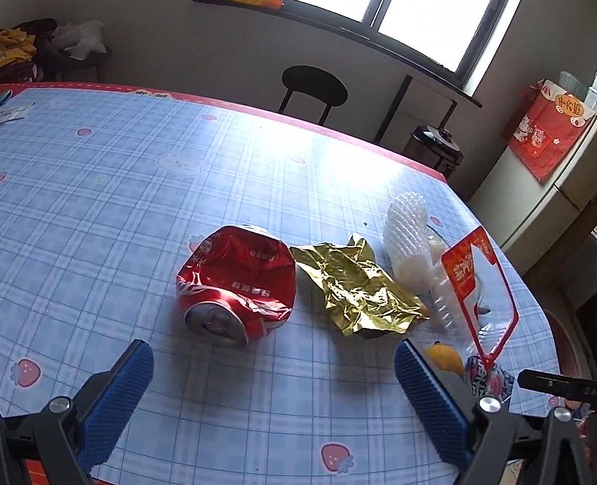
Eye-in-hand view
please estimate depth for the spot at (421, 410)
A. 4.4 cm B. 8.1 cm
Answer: B
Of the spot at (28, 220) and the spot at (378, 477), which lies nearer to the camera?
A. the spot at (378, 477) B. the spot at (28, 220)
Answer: A
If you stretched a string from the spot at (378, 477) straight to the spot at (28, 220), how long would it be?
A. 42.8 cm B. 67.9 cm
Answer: A
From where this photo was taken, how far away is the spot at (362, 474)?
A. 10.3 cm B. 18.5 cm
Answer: B
